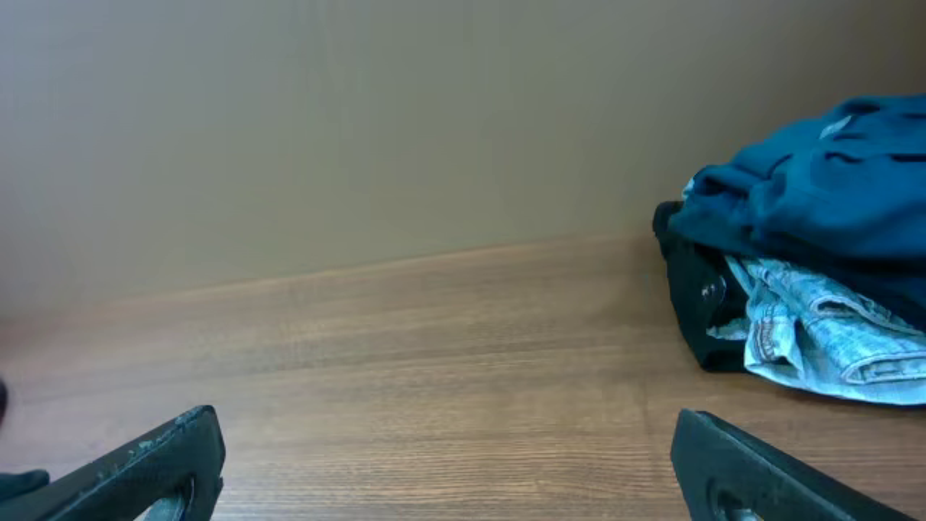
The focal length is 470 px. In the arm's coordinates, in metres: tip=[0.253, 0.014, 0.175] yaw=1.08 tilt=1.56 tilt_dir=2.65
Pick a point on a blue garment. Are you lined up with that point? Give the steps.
Blue garment: at (831, 346)
Going straight down, the gripper lands: below the image
Offset right in the image ≈ 0.205 m
Offset up in the image ≈ 0.168 m
Image right, in the arm's axes = (cos(yaw), sin(yaw)) = (cos(1.08), sin(1.08)) = (0.471, 0.882)
Image up, in the arm's axes = (-sin(yaw), cos(yaw)) = (-0.882, 0.471)
Move = offset right × image right + offset up × image up = 0.205 × (0.471, 0.882) + 0.168 × (-0.882, 0.471) = (-0.052, 0.260) m
Target = tip + move = (0.253, 0.014) + (-0.052, 0.260) = (0.201, 0.274) m
Distance to move = √((-0.052)² + 0.260²) = 0.265 m
Lined up (within 0.02 m)? 0.265 ≥ 0.02, so no
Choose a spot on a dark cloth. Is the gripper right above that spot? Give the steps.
Dark cloth: at (705, 291)
Going straight down, the gripper lands: below the image
Offset right in the image ≈ 0.173 m
Offset up in the image ≈ 0.264 m
Image right, in the arm's axes = (cos(yaw), sin(yaw)) = (cos(1.08), sin(1.08)) = (0.471, 0.882)
Image up, in the arm's axes = (-sin(yaw), cos(yaw)) = (-0.882, 0.471)
Move = offset right × image right + offset up × image up = 0.173 × (0.471, 0.882) + 0.264 × (-0.882, 0.471) = (-0.151, 0.277) m
Target = tip + move = (0.253, 0.014) + (-0.151, 0.277) = (0.102, 0.291) m
Distance to move = √((-0.151)² + 0.277²) = 0.315 m
Lined up (within 0.02 m)? 0.315 ≥ 0.02, so no
